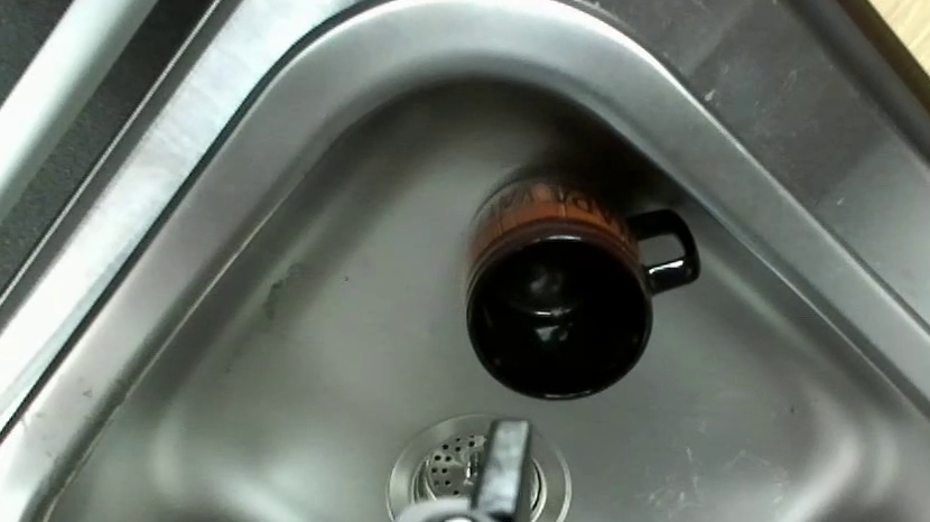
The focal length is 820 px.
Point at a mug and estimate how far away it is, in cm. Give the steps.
Location: (560, 288)
Edges: (542, 398), (600, 199)
Size in the image = sqrt((600 - 542)^2 + (398 - 199)^2) = 207 px
True size ≈ 10.6 cm
Depth = focal length * true size / size in the image = 820 * 10.6 / 207 = 42.0 cm
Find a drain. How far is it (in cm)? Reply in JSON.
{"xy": [442, 458], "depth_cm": 54.2}
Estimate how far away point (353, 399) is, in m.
0.515
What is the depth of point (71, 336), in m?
0.320
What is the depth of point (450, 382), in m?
0.520
